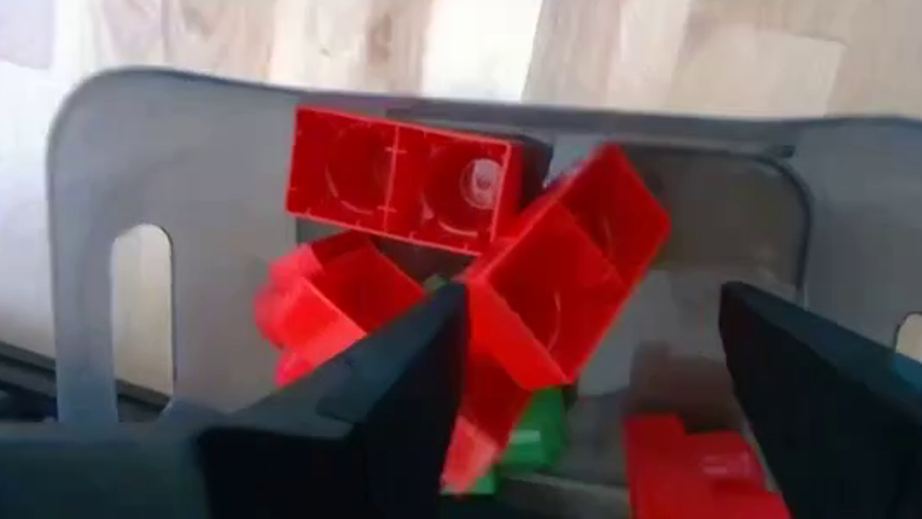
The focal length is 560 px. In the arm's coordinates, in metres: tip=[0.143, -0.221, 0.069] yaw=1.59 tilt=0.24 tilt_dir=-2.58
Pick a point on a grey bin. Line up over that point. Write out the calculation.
Grey bin: at (187, 121)
Spot straight below the gripper: (593, 278)
Offset right in the image ≈ -0.117 m
Offset up in the image ≈ 0.038 m
Image right, in the arm's axes = (cos(yaw), sin(yaw)) = (cos(1.59), sin(1.59)) = (-0.019, 1.000)
Image up, in the arm's axes = (-sin(yaw), cos(yaw)) = (-1.000, -0.019)
Move = offset right * image right + offset up * image up = -0.117 * (-0.019, 1.000) + 0.038 * (-1.000, -0.019) = (-0.036, -0.118) m
Goal = tip + move = (0.143, -0.221) + (-0.036, -0.118) = (0.107, -0.339) m
Length of the move = sqrt((-0.036)^2 + (-0.118)^2) = 0.123 m
Lined up before moving (within 0.02 m)? 0.123 >= 0.02, so no
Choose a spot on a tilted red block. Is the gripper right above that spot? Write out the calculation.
Tilted red block: at (559, 277)
Spot straight below the gripper: (593, 278)
Offset right in the image ≈ -0.008 m
Offset up in the image ≈ 0.000 m
Image right, in the arm's axes = (cos(yaw), sin(yaw)) = (cos(1.59), sin(1.59)) = (-0.019, 1.000)
Image up, in the arm's axes = (-sin(yaw), cos(yaw)) = (-1.000, -0.019)
Move = offset right * image right + offset up * image up = -0.008 * (-0.019, 1.000) + 0.000 * (-1.000, -0.019) = (0.000, -0.008) m
Goal = tip + move = (0.143, -0.221) + (0.000, -0.008) = (0.143, -0.229) m
Length of the move = sqrt(0.000^2 + (-0.008)^2) = 0.008 m
Lined up (within 0.02 m)? 0.008 < 0.02, so yes
